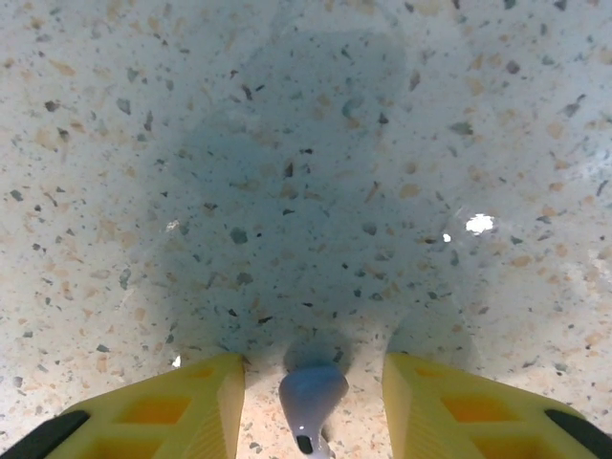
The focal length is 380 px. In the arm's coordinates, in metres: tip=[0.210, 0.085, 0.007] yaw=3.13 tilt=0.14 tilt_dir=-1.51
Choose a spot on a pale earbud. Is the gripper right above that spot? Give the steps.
Pale earbud: pixel (311, 392)
Going straight down, the gripper lands at: (312, 372)
Offset right in the image ≈ 0.000 m
Offset up in the image ≈ 0.001 m
Image right, in the arm's axes = (cos(yaw), sin(yaw)) = (cos(3.13), sin(3.13)) = (-1.000, 0.012)
Image up, in the arm's axes = (-sin(yaw), cos(yaw)) = (-0.012, -1.000)
Move = offset right * image right + offset up * image up = 0.000 * (-1.000, 0.012) + 0.001 * (-0.012, -1.000) = (0.000, -0.001) m
Goal = tip + move = (0.210, 0.085) + (0.000, -0.001) = (0.210, 0.084) m
Length of the move = sqrt(0.000^2 + (-0.001)^2) = 0.001 m
Lined up (within 0.02 m)? 0.001 < 0.02, so yes
